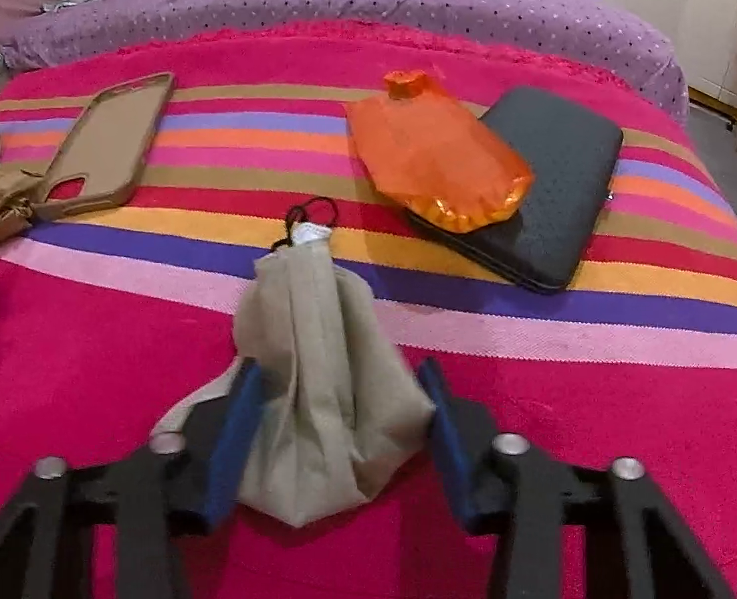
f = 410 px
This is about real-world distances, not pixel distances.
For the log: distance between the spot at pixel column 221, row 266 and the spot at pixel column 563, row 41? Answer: 85 cm
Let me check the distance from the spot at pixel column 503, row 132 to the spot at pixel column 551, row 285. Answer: 9 cm
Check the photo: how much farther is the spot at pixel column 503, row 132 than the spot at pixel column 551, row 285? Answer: 5 cm
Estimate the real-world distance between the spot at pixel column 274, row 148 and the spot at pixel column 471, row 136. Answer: 10 cm
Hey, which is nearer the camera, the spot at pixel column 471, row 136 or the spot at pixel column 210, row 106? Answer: the spot at pixel column 471, row 136
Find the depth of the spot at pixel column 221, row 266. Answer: 16 cm
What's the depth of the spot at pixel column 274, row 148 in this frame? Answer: 21 cm
